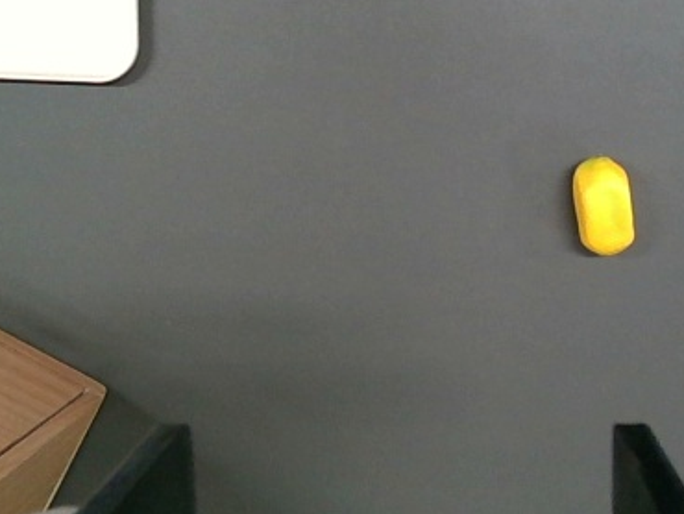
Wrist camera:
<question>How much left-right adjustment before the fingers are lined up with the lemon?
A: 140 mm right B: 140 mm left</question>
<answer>A</answer>
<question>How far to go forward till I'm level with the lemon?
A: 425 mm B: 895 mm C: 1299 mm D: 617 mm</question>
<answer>A</answer>
